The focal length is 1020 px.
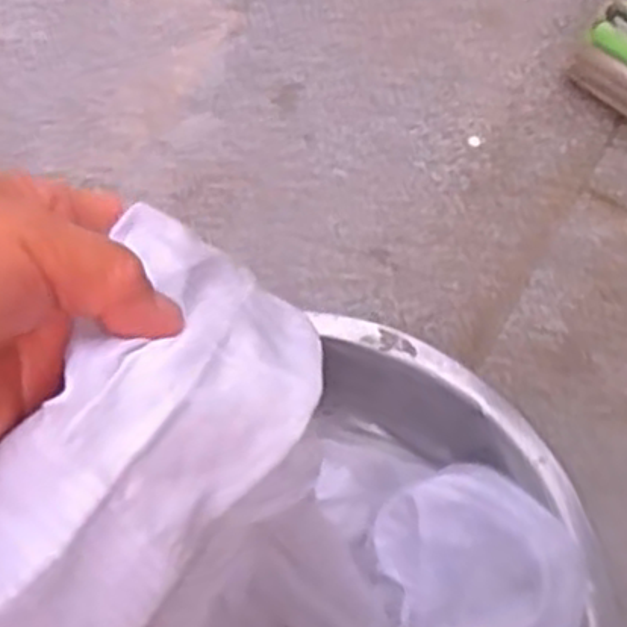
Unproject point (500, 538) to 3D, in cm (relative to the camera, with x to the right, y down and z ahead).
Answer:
(10.3, 12.4, 59.4)

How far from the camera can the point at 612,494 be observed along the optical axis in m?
0.715

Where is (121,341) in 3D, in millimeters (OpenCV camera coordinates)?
(-54, 8, 288)

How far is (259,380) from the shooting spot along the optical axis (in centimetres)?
30.8

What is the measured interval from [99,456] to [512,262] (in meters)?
0.524

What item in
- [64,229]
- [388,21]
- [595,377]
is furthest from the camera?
[388,21]

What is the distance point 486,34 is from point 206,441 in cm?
60.9

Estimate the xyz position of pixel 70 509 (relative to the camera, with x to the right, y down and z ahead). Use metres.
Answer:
(-0.066, 0.053, 0.277)

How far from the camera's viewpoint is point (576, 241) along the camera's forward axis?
763 mm

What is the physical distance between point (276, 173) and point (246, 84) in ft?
0.266

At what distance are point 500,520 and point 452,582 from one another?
0.145ft

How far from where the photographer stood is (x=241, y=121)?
2.559 ft

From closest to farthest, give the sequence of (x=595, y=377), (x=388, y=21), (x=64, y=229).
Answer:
(x=64, y=229) < (x=595, y=377) < (x=388, y=21)

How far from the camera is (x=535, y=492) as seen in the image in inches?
24.01

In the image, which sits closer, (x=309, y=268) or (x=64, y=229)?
(x=64, y=229)

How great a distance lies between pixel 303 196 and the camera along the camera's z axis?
0.763 meters

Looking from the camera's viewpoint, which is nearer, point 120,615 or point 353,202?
point 120,615

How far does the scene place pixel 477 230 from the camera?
763 mm

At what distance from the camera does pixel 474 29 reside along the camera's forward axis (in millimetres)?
818

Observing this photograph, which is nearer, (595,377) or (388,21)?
(595,377)

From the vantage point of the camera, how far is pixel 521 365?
73.7 centimetres

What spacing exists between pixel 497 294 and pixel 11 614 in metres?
0.527

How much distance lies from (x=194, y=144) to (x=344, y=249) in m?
0.142
